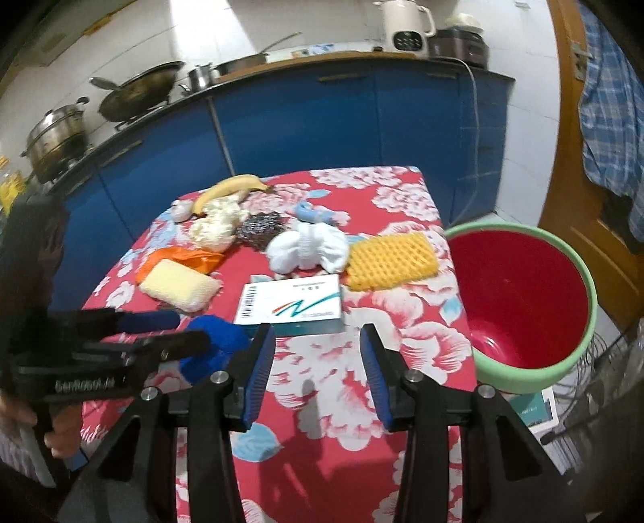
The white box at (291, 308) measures 5 cm across.
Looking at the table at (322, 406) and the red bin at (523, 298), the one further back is the red bin.
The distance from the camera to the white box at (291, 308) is 20 cm.
